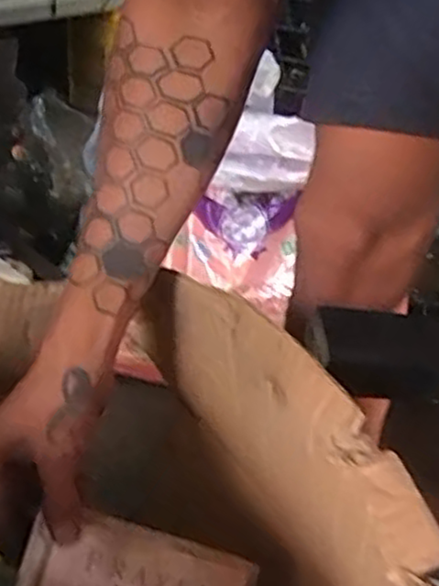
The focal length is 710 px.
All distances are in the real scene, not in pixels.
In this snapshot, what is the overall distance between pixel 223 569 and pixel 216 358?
0.14m

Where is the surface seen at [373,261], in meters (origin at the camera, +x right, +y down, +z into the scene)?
(0.101, -0.020, 0.475)

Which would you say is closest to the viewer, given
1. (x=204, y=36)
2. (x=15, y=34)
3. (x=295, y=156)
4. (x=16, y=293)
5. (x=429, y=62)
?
(x=204, y=36)

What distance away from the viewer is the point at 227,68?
1.314 ft

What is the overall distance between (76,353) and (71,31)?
1724 mm

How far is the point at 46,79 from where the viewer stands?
6.142 ft

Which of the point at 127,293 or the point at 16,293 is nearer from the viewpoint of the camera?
the point at 127,293

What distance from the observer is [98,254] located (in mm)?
409

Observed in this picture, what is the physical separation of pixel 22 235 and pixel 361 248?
82.2 cm

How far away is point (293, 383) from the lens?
1.282 ft

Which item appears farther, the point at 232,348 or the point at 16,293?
the point at 16,293

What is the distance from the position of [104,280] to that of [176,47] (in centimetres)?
13.4

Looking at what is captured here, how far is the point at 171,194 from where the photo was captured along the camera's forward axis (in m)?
0.41

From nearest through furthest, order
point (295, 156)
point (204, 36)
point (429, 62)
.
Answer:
1. point (204, 36)
2. point (429, 62)
3. point (295, 156)

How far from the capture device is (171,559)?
429 mm

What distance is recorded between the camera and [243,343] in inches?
17.14

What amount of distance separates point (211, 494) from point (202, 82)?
1.054 feet

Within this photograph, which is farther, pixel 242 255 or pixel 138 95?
pixel 242 255

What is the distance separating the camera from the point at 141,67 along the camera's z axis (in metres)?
0.39

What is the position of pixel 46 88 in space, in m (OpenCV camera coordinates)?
(-0.456, -0.537, 1.875)

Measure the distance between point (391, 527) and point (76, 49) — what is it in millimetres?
1891

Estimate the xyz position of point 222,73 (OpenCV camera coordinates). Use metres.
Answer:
(0.001, -0.121, 0.400)

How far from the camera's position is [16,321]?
20.57 inches
